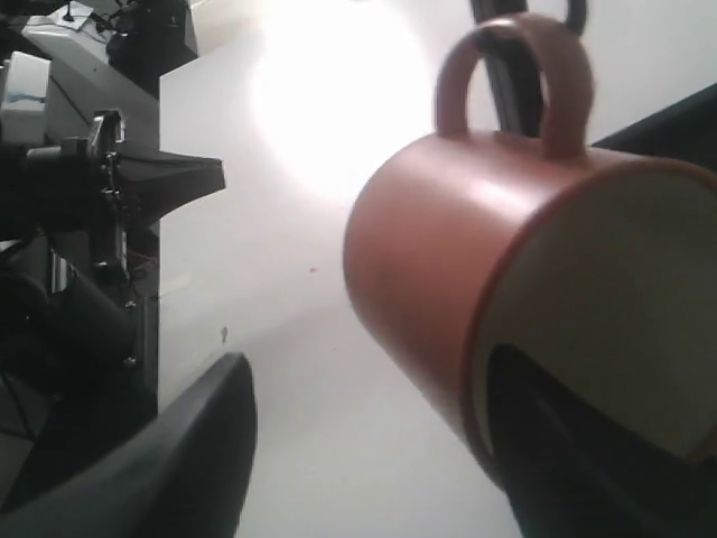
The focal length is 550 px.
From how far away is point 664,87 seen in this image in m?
0.559

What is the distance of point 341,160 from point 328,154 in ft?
0.089

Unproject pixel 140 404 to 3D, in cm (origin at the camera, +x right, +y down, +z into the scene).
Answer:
(-19.0, 13.7, 48.8)

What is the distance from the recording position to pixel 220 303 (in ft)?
1.806

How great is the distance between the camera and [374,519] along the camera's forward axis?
0.356 metres

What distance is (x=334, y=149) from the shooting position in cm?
68.0

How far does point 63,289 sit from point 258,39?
70.6 centimetres

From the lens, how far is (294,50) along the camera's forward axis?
3.070 feet

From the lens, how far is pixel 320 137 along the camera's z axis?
0.710 metres

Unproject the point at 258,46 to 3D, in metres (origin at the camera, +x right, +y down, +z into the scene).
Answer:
(-0.179, -0.363, 1.002)

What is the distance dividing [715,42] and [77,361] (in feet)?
2.308

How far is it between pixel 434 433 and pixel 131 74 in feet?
5.591

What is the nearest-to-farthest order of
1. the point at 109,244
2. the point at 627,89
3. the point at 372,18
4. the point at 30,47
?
the point at 109,244 → the point at 627,89 → the point at 372,18 → the point at 30,47

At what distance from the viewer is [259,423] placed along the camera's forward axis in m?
0.435

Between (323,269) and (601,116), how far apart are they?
0.320m

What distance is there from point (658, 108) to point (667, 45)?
0.113 m

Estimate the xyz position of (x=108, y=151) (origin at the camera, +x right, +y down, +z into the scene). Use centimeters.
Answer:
(-19.0, -7.3, 42.5)

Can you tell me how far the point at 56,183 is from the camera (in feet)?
1.290

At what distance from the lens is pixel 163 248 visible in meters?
0.653

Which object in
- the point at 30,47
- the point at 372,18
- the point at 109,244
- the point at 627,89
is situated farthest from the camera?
the point at 30,47

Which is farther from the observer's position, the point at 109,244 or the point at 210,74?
the point at 210,74

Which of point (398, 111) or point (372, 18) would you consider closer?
point (398, 111)

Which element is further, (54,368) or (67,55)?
(67,55)
